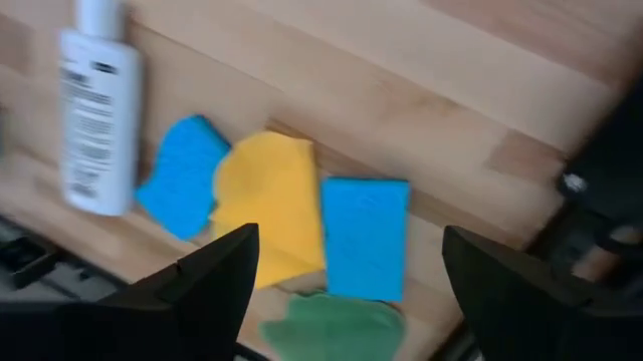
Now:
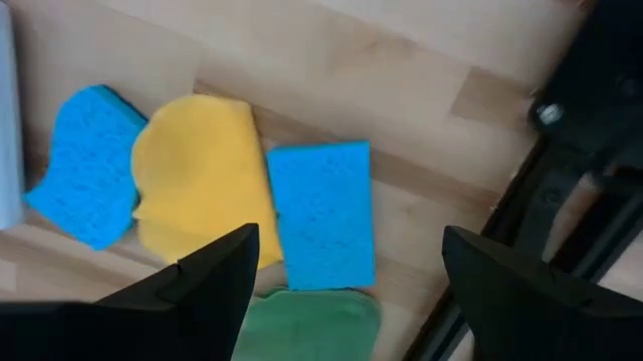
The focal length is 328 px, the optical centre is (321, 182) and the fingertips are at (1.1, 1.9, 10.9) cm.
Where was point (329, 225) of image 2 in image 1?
[366, 246]
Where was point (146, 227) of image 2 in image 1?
[218, 228]
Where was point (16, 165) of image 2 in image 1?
[130, 168]
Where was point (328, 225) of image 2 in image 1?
[365, 246]
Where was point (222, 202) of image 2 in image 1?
[280, 216]
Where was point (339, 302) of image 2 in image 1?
[369, 311]
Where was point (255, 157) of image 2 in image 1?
[311, 184]
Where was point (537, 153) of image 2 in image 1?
[563, 213]
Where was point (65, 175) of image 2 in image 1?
[165, 181]
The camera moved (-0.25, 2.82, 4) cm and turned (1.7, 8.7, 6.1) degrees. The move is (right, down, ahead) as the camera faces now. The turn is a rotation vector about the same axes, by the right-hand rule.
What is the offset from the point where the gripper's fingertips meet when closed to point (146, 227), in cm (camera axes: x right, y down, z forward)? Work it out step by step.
Match in image 1: (218, 228)
Lens distortion: small
Without the rotation = (218, 228) rotated by (-1.7, -8.7, -6.1) degrees = (166, 255)
Disparity in y = 255 - 227 = 28 px
Pixels from centre = 255 - 182 = 73 px
Depth = (focal length × move down - pixels from centre × move ahead) / disparity = (328 × 2.82 - 73 × 4) / 28 = (924.96 - 292) / 28 = 632.96 / 28 = 22.6 cm
Right of the camera = (x - centre x) × depth / focal length = (146 - 321) × 22.6 / 328 = -12.1 cm
Down from the camera = (y - centre y) × depth / focal length = (227 - 182) × 22.6 / 328 = 3.1 cm
From the fingertips = (right, down, depth) - fingertips = (-12.1, 3.1, 22.6) - (1.1, 1.9, 10.9) = (-13.2, 1.2, 11.7) cm
Is that point where the fingertips would close? no
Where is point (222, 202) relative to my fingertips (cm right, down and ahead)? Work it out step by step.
Match in image 1: (280, 216)
Lens distortion: small
Without the rotation = (280, 216) rotated by (-1.7, -8.7, -6.1) degrees = (232, 234)
Disparity in y = 234 - 202 = 32 px
Pixels from centre = 234 - 182 = 52 px
Depth = (focal length × move down - pixels from centre × move ahead) / disparity = (328 × 2.82 - 52 × 4) / 32 = (924.96 - 208) / 32 = 716.96 / 32 = 22.4 cm
Right of the camera = (x - centre x) × depth / focal length = (222 - 321) × 22.4 / 328 = -6.8 cm
Down from the camera = (y - centre y) × depth / focal length = (202 - 182) × 22.4 / 328 = 1.4 cm
From the fingertips = (right, down, depth) - fingertips = (-6.8, 1.4, 22.4) - (1.1, 1.9, 10.9) = (-7.9, -0.5, 11.5) cm
Is that point where the fingertips would close? no
